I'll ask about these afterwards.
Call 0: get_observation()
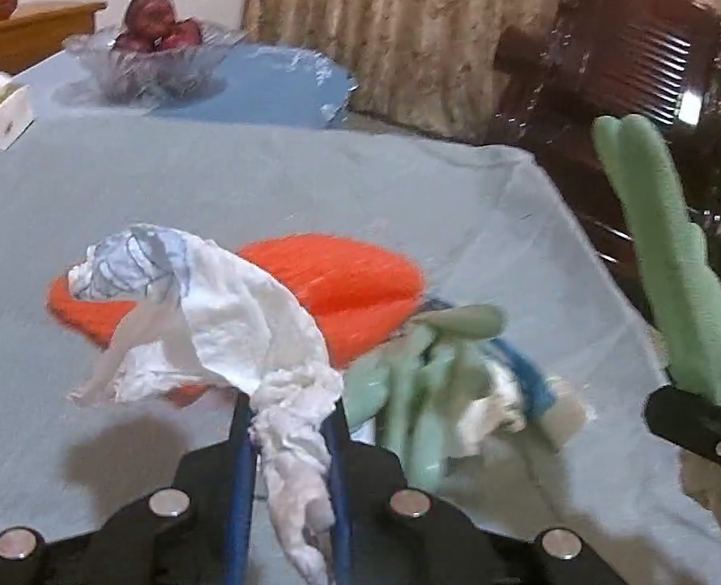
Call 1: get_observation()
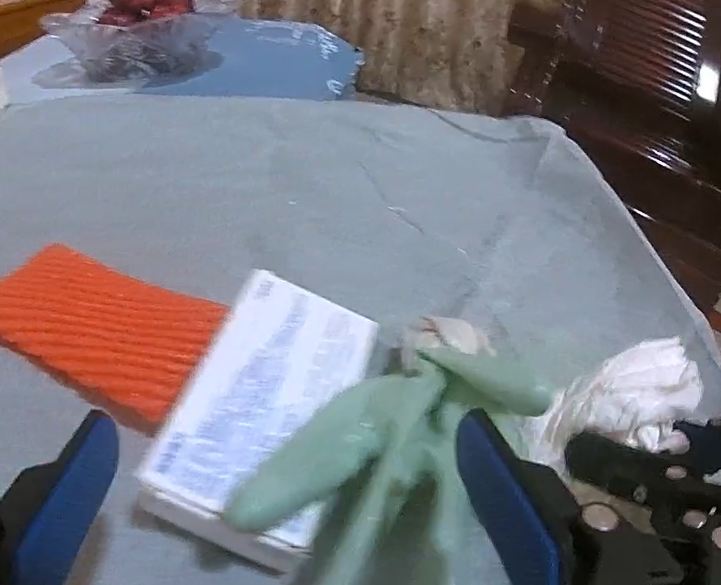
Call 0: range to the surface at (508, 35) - 119cm
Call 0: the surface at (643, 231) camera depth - 14cm
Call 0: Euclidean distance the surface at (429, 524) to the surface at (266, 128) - 50cm
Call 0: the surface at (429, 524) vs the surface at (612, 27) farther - The surface at (612, 27)
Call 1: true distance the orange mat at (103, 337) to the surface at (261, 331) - 7cm
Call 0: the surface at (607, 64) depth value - 154cm
